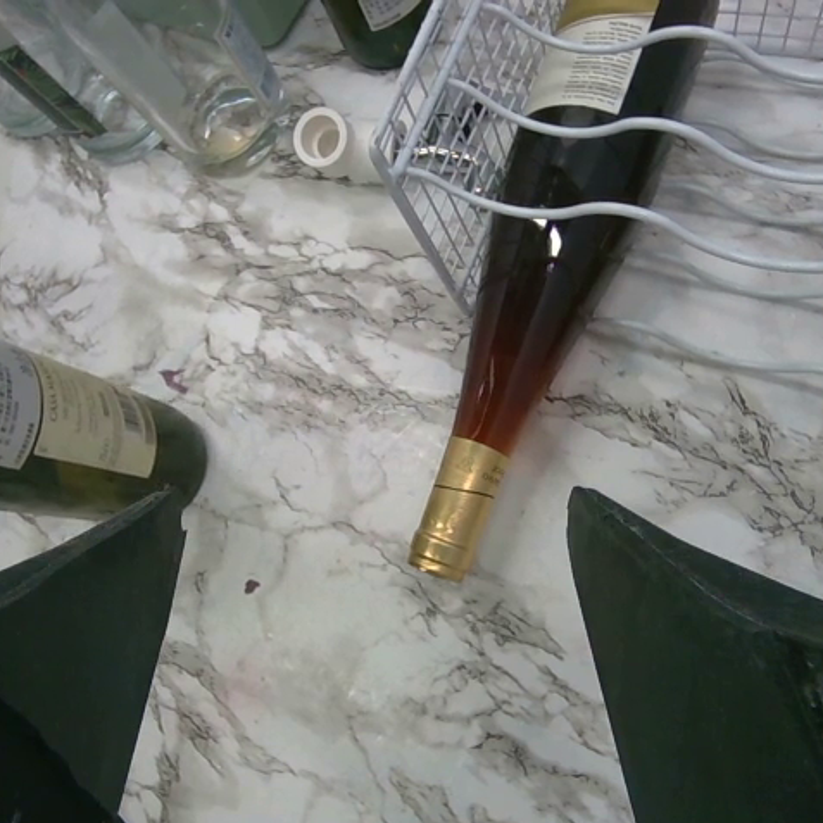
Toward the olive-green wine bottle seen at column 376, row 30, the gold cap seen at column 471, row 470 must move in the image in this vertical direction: up.
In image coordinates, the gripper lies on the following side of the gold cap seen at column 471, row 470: left.
